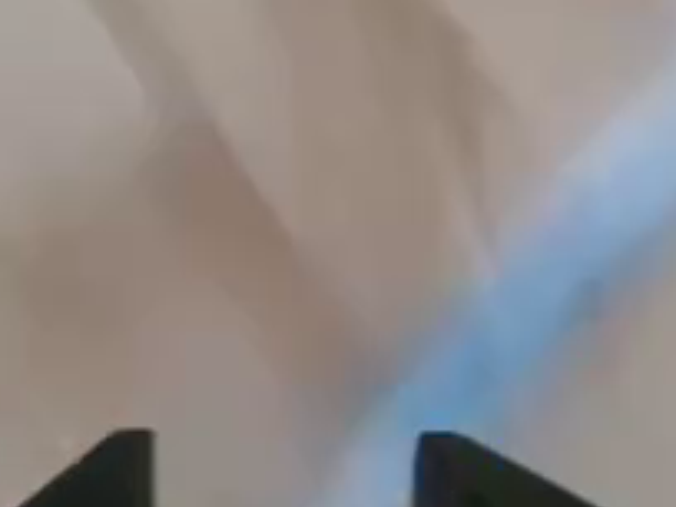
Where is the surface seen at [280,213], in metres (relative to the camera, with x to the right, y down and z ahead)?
(-0.011, -0.007, 0.197)

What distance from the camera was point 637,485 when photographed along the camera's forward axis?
0.18 metres

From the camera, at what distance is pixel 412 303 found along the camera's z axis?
0.19m

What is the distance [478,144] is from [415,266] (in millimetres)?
26

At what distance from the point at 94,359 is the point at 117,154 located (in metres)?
0.04

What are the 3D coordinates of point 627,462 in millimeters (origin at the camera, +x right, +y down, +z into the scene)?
(46, 34, 178)

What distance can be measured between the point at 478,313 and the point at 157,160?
6.6 cm

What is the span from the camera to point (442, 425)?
0.18m

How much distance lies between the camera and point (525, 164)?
198mm

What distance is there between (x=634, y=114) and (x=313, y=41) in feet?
0.20

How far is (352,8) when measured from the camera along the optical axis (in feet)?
0.69

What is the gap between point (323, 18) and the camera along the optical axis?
212 mm

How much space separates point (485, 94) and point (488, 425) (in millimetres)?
62

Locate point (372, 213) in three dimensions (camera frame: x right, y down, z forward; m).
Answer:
(0.005, -0.007, 0.196)

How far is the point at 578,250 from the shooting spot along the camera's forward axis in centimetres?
19.1

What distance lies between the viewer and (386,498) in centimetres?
17.6

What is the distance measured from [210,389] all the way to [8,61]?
8.2cm

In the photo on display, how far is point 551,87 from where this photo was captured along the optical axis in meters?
0.20
